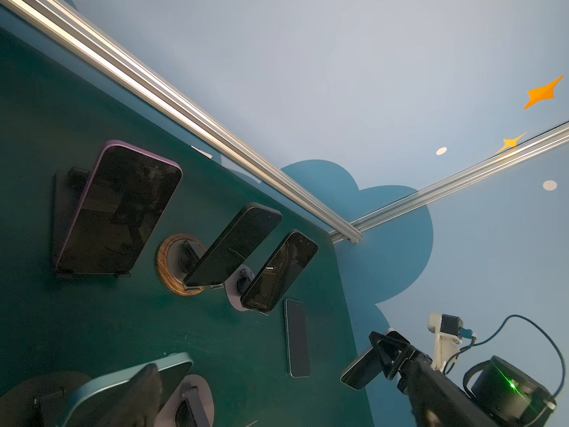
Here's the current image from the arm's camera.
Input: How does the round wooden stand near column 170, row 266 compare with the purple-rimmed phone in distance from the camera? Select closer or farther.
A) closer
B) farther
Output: B)
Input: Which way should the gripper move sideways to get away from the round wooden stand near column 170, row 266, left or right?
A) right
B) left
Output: A)
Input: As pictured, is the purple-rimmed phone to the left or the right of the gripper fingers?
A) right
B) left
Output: B)
